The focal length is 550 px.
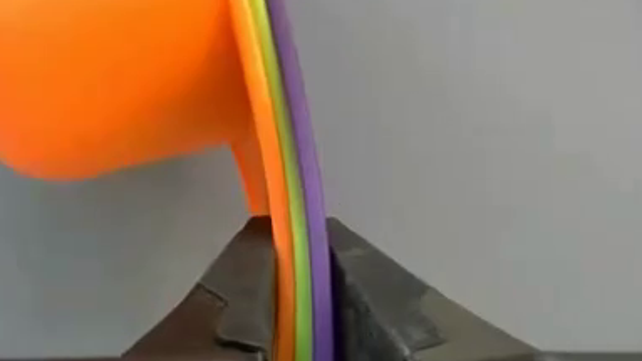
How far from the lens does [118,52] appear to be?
86 millimetres

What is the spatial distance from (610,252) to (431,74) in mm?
96

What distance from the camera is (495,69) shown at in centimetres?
20.2

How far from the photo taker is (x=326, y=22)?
0.187 meters

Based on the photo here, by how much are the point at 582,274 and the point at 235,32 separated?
18.0cm

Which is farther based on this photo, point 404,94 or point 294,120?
point 404,94

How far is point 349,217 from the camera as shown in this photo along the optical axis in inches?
7.55

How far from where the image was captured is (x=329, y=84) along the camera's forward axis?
188 millimetres

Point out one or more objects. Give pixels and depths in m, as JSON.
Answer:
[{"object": "orange cup", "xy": [64, 7], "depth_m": 0.081}]

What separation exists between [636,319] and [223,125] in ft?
0.626

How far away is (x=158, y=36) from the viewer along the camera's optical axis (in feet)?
0.281

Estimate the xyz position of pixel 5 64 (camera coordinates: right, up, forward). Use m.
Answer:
(-0.053, 0.019, 0.085)

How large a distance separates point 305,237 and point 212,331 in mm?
23

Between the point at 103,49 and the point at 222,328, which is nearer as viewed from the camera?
the point at 222,328

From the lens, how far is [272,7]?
81mm

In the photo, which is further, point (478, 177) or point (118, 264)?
point (478, 177)

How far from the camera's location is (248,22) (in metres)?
0.080

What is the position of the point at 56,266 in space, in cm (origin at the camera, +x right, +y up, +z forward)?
(-8.7, -2.8, 16.9)
